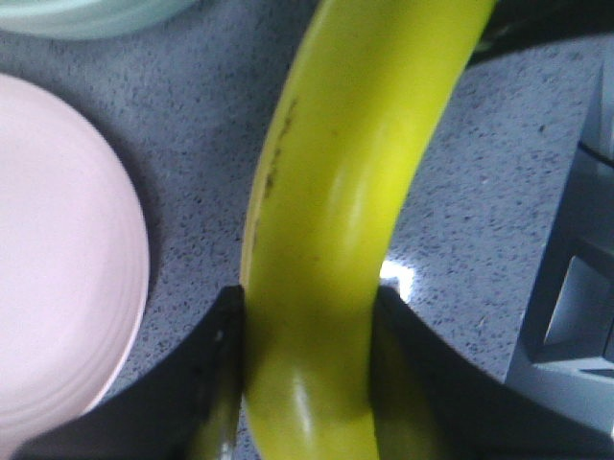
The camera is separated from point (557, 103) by 25.8 cm.
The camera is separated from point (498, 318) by 25.5 cm.
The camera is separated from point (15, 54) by 26.4 cm.
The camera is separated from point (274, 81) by 26.1 cm.
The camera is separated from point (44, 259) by 25.4 cm.
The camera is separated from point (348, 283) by 10.3 cm.
